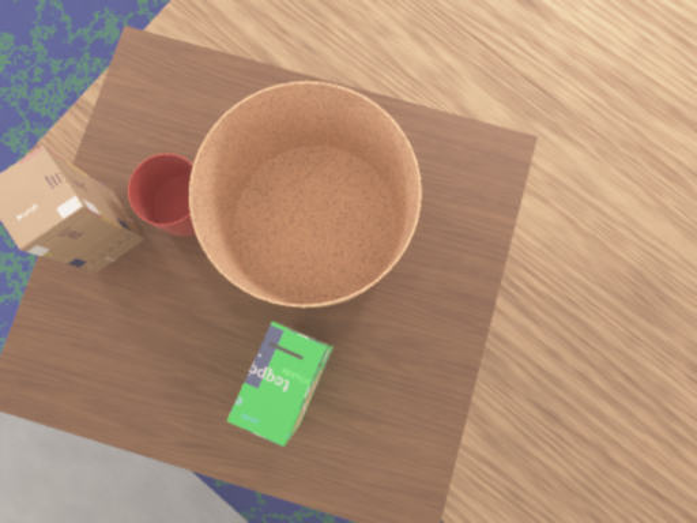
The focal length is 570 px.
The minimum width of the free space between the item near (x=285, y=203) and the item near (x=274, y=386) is 15 mm.
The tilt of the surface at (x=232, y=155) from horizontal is 86°.
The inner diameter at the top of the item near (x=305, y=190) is 194 mm.
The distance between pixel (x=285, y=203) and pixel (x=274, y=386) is 226 mm.
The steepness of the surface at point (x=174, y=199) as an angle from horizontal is 0°.
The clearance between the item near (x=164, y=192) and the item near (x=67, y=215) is 19 mm.
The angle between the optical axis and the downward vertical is 9°.
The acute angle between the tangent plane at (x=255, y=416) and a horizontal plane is 0°.
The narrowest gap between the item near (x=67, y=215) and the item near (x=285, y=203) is 85 mm.
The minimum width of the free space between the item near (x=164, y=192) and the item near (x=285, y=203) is 12 mm.
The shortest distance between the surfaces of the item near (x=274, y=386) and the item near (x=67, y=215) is 184 mm.
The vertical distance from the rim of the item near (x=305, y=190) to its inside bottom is 128 mm.
